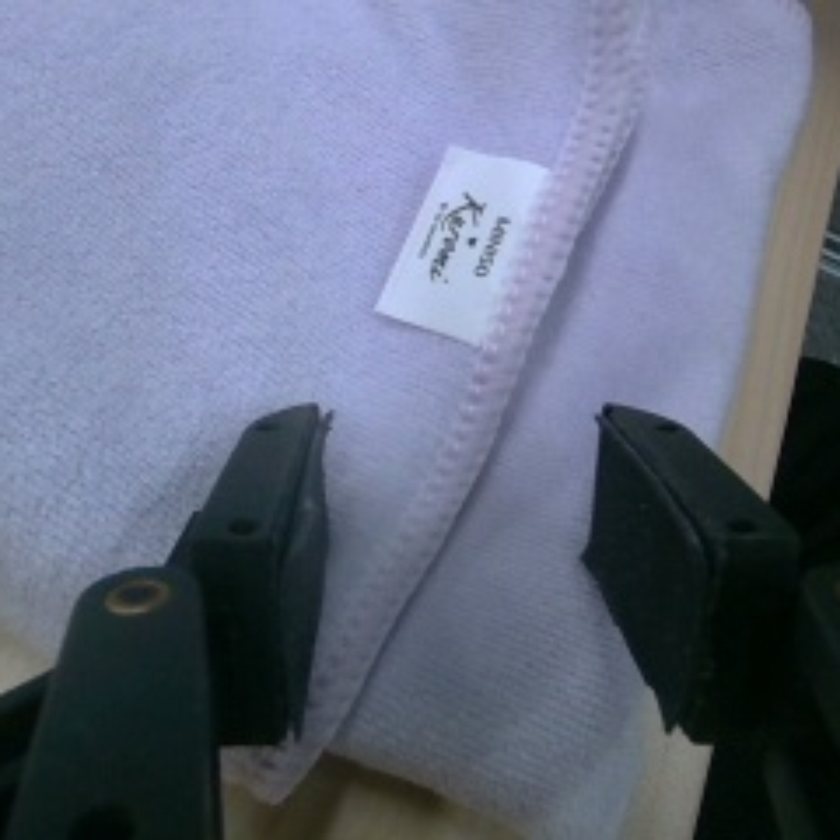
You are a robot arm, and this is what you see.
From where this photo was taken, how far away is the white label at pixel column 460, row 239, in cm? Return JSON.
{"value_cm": 13.8}
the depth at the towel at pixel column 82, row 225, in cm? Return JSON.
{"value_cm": 12.5}
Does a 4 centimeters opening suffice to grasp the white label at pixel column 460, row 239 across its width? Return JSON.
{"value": true}
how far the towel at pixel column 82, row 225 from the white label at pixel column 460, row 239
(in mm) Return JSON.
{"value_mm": 65}
